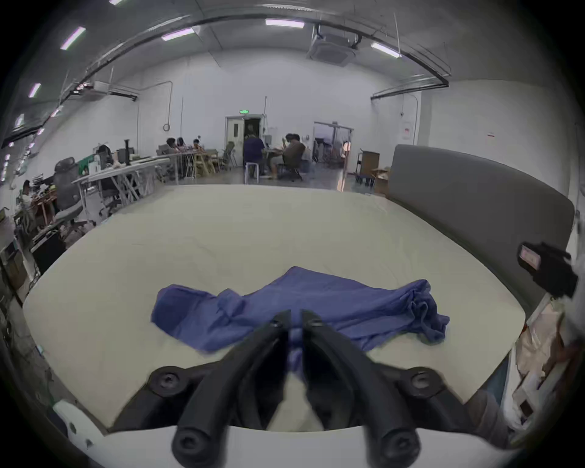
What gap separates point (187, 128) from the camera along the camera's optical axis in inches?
205.36

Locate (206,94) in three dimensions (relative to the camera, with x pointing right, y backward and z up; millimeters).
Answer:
(-3337, -4713, 5402)

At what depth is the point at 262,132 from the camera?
5855mm

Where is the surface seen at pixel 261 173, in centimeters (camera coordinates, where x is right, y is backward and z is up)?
(-78.0, -411.1, 153.2)

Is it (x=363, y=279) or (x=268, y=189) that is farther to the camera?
(x=268, y=189)

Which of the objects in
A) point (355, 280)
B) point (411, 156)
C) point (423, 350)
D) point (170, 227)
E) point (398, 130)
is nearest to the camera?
point (423, 350)

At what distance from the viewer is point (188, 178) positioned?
406.7 centimetres

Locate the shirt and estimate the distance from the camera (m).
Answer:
[332,300], 0.337 m

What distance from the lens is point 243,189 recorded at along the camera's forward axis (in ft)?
3.799

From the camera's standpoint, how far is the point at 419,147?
0.953m

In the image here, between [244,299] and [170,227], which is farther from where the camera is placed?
[170,227]

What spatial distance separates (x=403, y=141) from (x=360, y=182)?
3.677m

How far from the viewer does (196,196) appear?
96.9 cm

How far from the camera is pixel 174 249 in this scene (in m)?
0.460

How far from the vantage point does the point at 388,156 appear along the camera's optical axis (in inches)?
264.78

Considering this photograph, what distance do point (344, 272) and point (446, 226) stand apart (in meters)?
0.860

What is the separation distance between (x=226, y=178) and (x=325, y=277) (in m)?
4.440

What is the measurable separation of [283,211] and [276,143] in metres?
6.379
